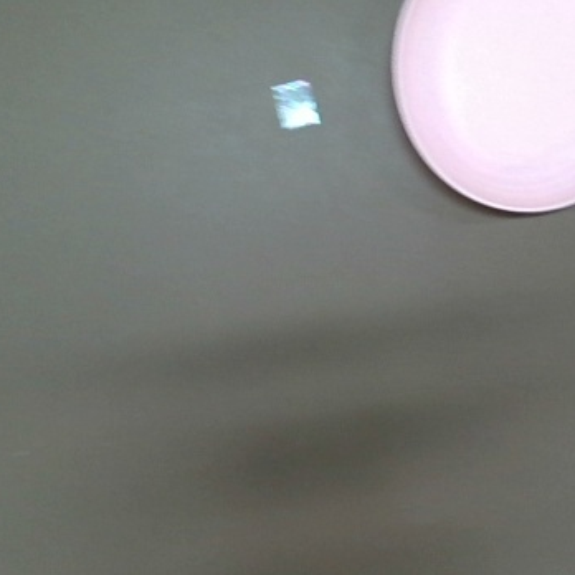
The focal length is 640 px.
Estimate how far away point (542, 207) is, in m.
0.467
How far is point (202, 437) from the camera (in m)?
0.515
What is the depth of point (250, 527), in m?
0.538
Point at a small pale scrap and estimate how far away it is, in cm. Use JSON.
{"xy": [298, 104], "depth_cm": 45.9}
